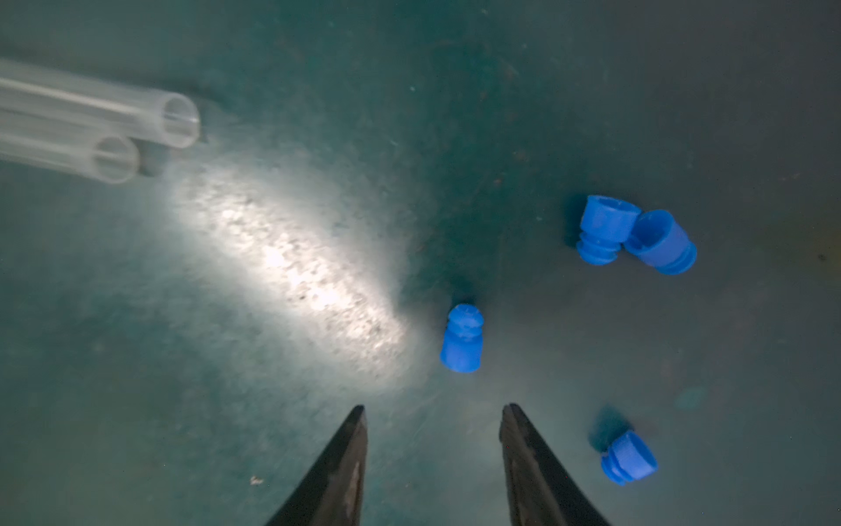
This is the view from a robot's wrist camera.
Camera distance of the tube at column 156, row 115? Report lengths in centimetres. 9.9 cm
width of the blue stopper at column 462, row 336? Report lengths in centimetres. 1.5 cm
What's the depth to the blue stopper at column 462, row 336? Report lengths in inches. 4.4 in
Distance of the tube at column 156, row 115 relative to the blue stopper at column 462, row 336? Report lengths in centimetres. 12.8 cm
